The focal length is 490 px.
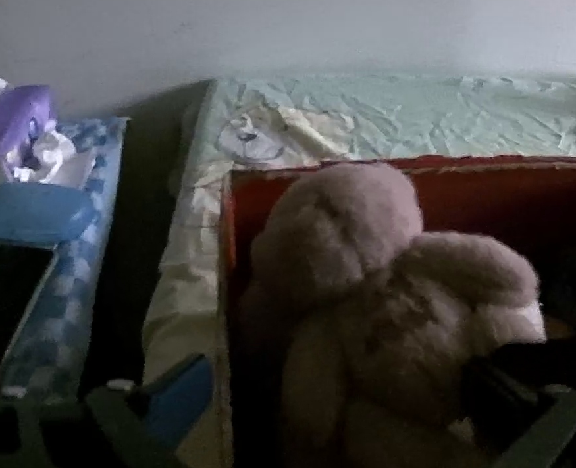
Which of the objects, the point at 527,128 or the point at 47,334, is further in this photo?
the point at 527,128

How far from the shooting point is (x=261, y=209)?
0.249m

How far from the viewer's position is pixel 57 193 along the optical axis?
40.9 centimetres

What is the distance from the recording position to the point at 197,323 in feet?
1.068

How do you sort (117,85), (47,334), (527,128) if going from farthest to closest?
(117,85) → (527,128) → (47,334)

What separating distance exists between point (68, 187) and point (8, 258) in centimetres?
8.5

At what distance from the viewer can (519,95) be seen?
0.596 metres

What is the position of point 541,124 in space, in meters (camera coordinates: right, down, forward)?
(0.313, -0.140, 0.540)

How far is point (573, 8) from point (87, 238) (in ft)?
2.262

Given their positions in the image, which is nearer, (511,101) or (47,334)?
(47,334)

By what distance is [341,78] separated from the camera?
24.10 inches

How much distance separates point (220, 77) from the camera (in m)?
0.626

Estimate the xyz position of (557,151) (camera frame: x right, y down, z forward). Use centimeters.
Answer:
(30.7, -9.7, 49.5)

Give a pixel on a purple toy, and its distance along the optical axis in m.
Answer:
(15,122), 0.445 m

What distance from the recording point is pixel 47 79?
60.3 centimetres

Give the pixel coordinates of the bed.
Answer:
(390, 114)

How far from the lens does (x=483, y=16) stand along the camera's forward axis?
581 mm

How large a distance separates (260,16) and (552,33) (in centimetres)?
41.8

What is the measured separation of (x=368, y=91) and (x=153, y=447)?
56.7 centimetres
